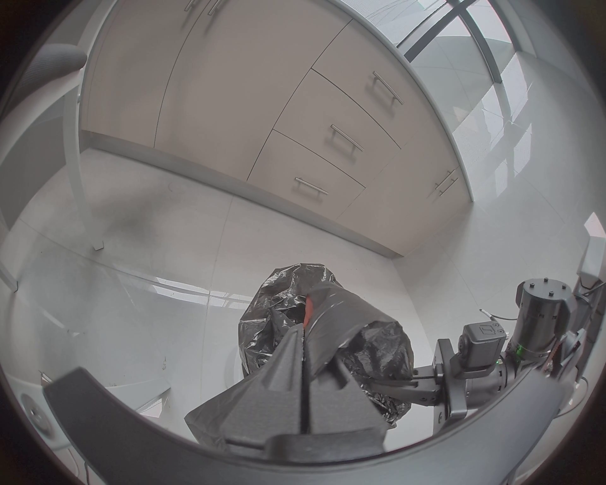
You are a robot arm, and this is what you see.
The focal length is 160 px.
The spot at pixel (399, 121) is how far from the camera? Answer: 45 cm
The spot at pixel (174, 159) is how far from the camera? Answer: 49 cm
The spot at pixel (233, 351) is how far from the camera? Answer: 32 cm
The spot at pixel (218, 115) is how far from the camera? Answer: 39 cm
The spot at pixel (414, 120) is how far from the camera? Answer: 44 cm
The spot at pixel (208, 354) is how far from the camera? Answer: 29 cm
